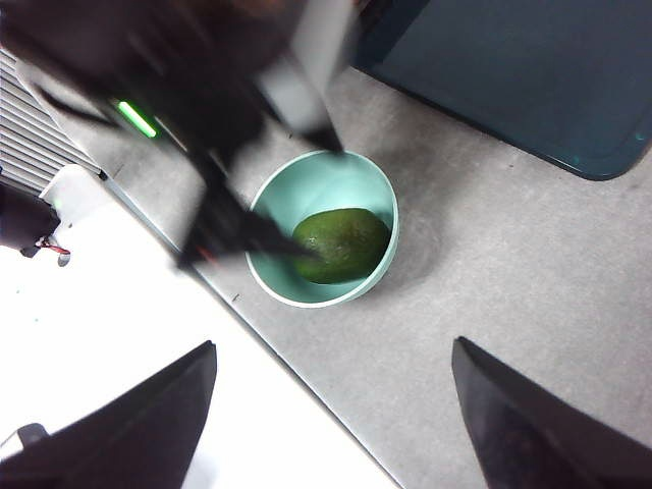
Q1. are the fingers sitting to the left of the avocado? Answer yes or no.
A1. yes

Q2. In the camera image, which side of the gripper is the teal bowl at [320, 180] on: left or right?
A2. left

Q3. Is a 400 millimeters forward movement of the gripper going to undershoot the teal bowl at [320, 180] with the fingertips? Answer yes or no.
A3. no

